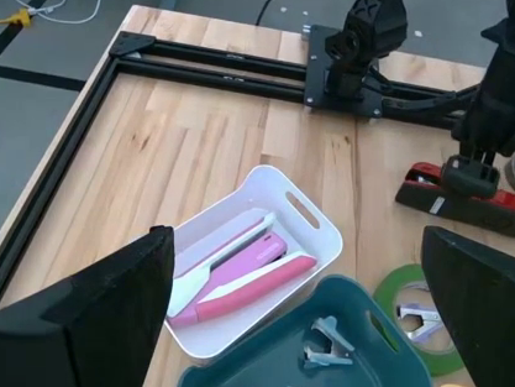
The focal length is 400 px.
If the pink stapler at [258, 268] and the green tape roll at [445, 361] exchange spots in this image, where does the green tape roll at [445, 361] sit relative to the pink stapler at [258, 268], left or right?
left

Rejecting the object shown higher in the frame, which of the pink stapler at [258, 268] or the green tape roll at [445, 361] would be chosen?
the green tape roll

Tap the green tape roll at [445, 361] on its left side, camera view. Does the green tape roll at [445, 361] end up closer or farther, relative to the pink stapler at [258, 268]?
farther

